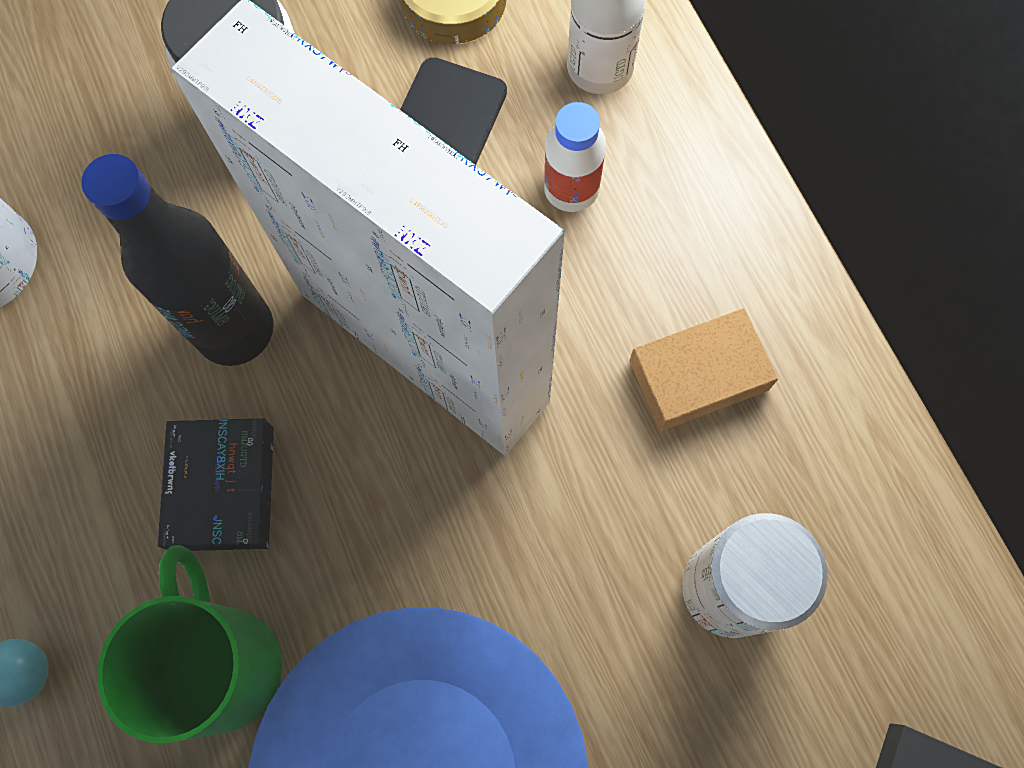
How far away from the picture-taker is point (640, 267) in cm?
75.8

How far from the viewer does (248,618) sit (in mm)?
654

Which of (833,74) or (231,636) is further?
(833,74)

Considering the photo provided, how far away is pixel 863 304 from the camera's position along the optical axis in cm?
74.8

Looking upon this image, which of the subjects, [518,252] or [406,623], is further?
[406,623]

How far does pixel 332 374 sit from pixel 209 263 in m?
0.154

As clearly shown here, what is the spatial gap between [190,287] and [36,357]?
212 mm

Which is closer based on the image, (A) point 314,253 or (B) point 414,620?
(A) point 314,253

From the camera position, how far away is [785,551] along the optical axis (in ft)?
1.893

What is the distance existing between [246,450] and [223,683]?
0.156 metres

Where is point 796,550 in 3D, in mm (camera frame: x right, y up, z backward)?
(162, -95, -577)

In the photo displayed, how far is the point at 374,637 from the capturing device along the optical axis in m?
0.671

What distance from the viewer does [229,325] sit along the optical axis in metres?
0.675

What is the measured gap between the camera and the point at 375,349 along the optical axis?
2.386ft

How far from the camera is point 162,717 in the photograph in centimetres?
63.5

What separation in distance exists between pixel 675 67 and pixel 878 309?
1.929 feet

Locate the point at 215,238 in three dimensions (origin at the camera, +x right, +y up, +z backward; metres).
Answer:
(-0.180, 0.089, -0.616)
